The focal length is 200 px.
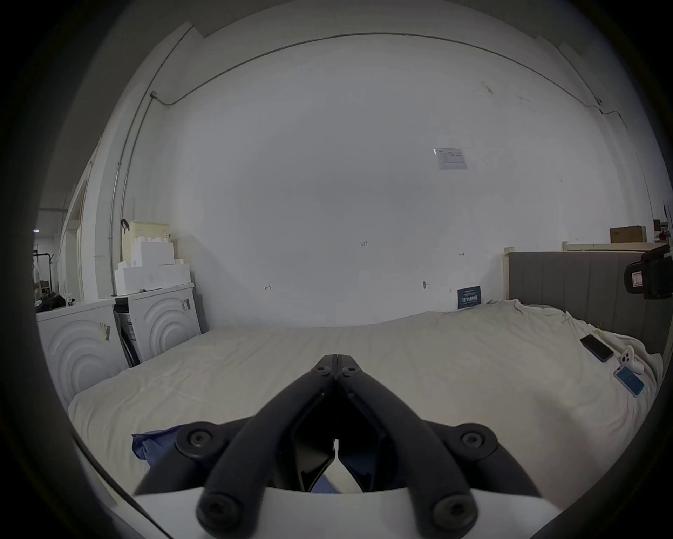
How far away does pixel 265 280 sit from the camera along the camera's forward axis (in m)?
1.247

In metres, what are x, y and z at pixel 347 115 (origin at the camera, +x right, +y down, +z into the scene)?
(0.075, -1.069, 1.102)

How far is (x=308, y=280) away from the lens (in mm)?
1208

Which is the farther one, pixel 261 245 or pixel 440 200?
pixel 261 245

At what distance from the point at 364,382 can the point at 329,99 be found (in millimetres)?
1661

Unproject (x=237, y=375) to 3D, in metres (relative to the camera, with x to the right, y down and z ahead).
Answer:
(-0.364, 0.386, 0.605)

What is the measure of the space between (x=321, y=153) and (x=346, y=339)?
112.4 centimetres

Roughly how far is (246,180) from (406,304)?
53.24 inches

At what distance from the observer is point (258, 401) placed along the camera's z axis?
0.458 m

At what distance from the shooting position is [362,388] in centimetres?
7.6

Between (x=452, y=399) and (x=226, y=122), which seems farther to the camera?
(x=226, y=122)

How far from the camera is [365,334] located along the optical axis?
3.113 ft

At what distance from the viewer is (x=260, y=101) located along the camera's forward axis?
117.2 cm

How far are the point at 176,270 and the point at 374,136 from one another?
1639 millimetres

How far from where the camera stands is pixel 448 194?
3.500ft

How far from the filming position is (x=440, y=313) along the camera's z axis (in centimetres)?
103.3

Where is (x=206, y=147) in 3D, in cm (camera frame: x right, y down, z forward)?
(-111.9, -105.2, 125.6)

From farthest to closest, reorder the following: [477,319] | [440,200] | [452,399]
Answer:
[440,200], [477,319], [452,399]

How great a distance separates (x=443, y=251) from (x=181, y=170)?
225.1 cm

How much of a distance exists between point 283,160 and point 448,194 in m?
1.102

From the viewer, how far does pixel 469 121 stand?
98.1 centimetres

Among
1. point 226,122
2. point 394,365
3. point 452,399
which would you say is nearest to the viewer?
point 452,399

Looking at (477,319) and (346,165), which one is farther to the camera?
(346,165)
